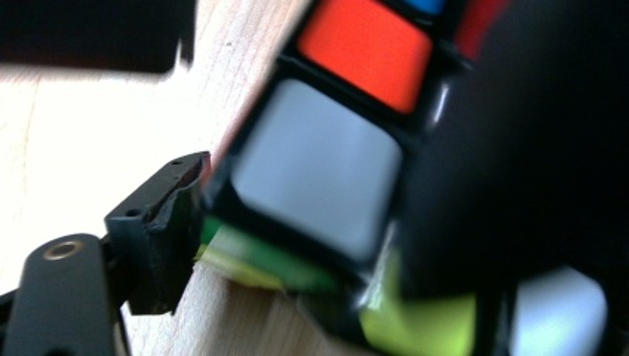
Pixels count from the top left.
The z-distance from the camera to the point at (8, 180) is 11 centimeters.
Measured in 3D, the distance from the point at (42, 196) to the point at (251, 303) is 8 centimeters.
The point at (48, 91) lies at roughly 12 centimeters from the camera.
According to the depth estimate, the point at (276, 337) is 9 centimeters from the camera.
